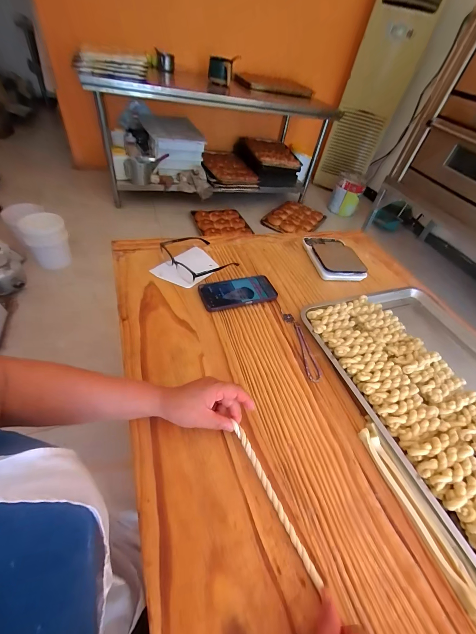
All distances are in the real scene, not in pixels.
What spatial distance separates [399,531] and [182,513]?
27.2 cm

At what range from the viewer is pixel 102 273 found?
142.2cm

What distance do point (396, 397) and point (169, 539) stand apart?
0.377 metres

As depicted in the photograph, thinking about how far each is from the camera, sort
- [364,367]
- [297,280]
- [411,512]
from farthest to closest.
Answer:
1. [297,280]
2. [364,367]
3. [411,512]

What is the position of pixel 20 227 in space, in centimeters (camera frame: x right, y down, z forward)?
(-115.3, -47.4, 145.1)

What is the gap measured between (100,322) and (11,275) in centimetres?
42.9

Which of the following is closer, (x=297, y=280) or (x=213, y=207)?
(x=297, y=280)

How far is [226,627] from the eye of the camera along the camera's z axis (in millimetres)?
268

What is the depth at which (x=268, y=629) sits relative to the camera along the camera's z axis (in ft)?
0.890

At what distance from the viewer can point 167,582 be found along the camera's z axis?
283 mm

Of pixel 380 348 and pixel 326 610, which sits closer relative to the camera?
pixel 326 610

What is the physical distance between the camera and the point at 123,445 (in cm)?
46.1

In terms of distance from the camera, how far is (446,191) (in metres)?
1.648

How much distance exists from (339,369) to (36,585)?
0.450 metres

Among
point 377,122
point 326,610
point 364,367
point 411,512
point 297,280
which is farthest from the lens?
point 377,122

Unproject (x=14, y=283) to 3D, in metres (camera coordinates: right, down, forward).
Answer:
(-1.042, -0.155, 1.274)

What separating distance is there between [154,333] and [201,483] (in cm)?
25.3

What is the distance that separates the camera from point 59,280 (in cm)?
142.4

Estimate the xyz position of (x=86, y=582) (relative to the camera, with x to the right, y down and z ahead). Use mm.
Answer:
(-121, 212, 218)

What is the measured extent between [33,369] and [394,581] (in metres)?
0.490

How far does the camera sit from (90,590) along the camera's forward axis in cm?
21.8

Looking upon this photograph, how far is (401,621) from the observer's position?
288 mm

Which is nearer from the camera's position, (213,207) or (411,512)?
(411,512)
